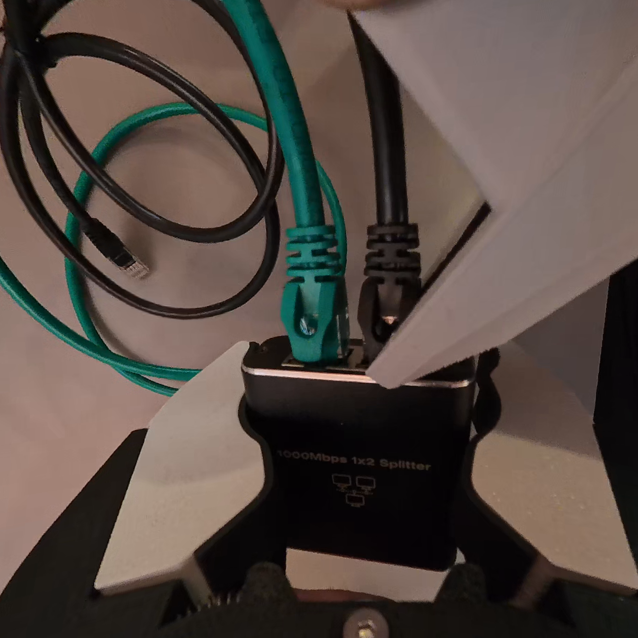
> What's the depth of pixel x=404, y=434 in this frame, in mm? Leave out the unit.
78
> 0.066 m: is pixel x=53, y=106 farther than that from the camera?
yes
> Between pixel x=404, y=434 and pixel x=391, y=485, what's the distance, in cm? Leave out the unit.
1.5
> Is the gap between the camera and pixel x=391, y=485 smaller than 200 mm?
yes
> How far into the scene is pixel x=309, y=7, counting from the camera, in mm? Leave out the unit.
257
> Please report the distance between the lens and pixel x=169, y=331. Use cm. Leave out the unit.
26.3
